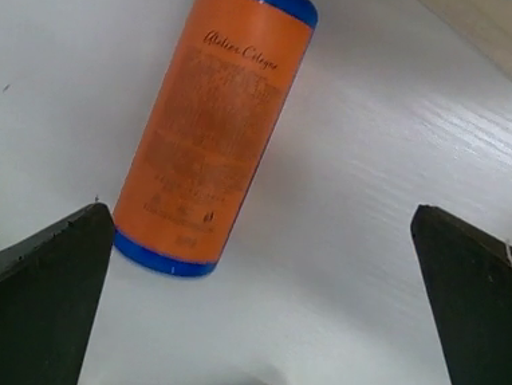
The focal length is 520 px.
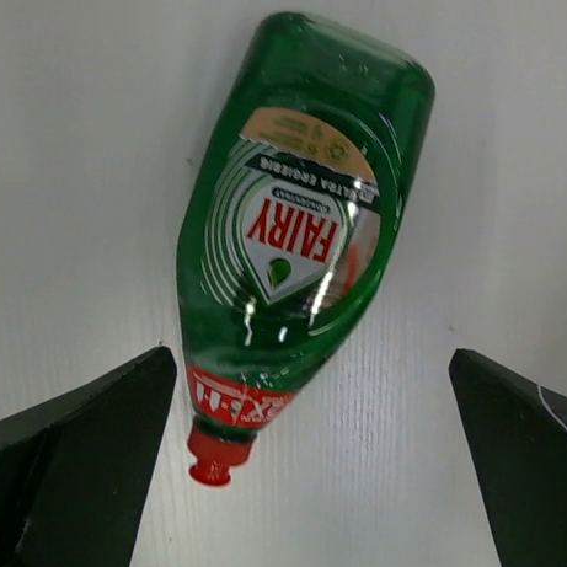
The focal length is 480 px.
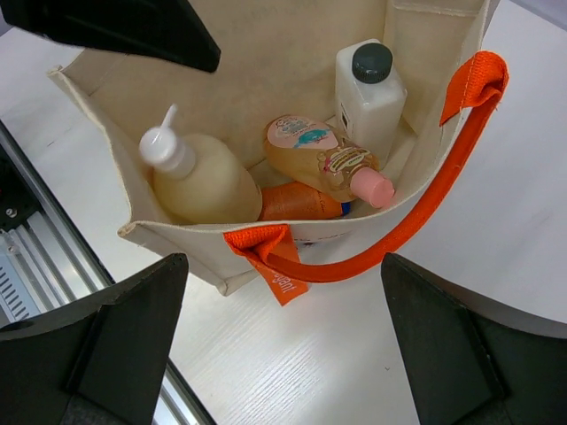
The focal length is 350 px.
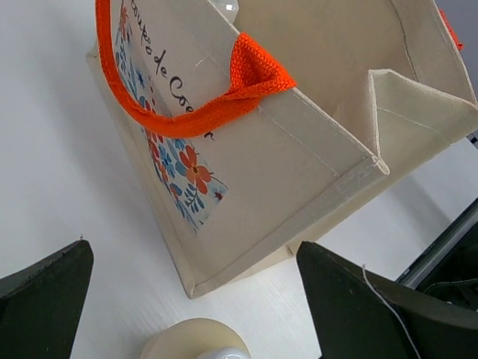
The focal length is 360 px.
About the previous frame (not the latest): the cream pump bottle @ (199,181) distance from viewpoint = 0.282 m.
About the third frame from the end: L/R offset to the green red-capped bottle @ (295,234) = Left 0.009 m.
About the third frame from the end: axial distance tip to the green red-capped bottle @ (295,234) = 0.069 m.
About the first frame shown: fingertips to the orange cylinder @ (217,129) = 0.082 m.
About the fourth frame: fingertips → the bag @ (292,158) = 0.085 m.
